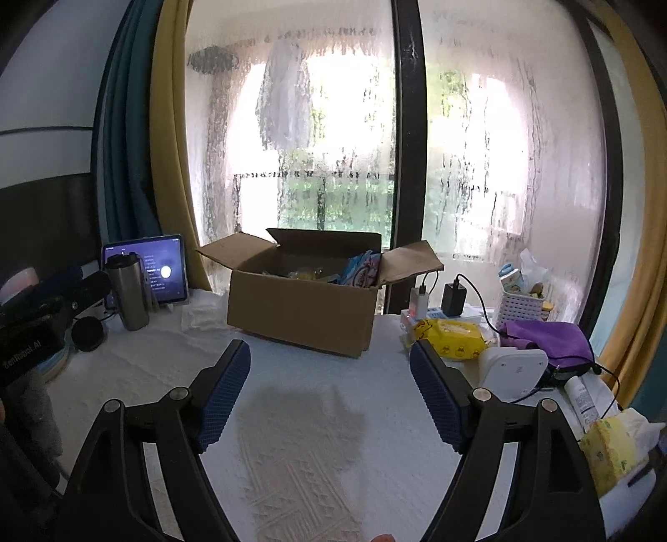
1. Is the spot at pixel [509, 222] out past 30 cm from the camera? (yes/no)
yes
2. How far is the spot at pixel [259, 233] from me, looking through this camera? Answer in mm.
725 mm
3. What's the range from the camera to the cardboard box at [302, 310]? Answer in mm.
432 mm
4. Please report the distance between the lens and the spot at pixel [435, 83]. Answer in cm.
48.2 cm
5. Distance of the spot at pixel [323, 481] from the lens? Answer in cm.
21.4 cm
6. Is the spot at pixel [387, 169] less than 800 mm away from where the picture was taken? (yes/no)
yes
